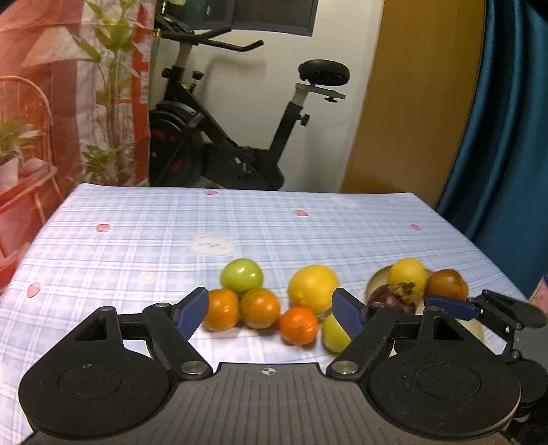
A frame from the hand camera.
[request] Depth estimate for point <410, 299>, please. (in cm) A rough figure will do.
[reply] I'd estimate 23 centimeters.
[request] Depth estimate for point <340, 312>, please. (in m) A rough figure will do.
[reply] 0.12 meters, roughly.
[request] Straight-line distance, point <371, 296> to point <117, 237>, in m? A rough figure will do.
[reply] Around 0.35 meters, point to point.
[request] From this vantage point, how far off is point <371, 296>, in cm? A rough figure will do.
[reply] That's 26 centimeters.
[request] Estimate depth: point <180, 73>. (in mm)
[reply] Maybe 905 millimeters.
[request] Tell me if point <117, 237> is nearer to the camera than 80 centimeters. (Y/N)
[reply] Y
